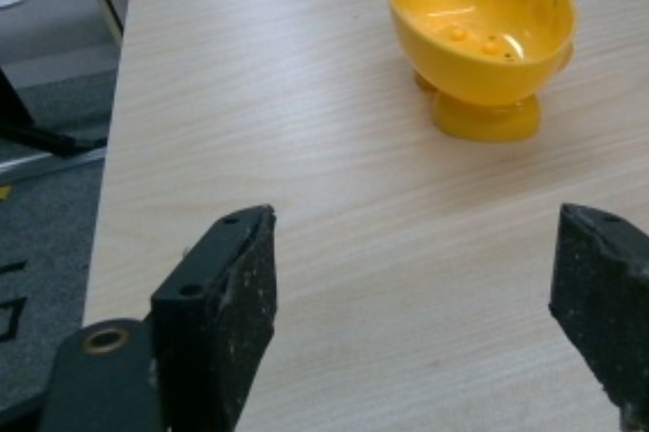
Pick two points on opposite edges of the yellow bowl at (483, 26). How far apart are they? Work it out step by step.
True size ≈ 7.1 cm
Edges: (398, 41), (570, 41)
Size in the image = 570 − 398 = 172 px
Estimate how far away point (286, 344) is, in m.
0.166
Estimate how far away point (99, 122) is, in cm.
106.6
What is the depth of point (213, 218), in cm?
20.7
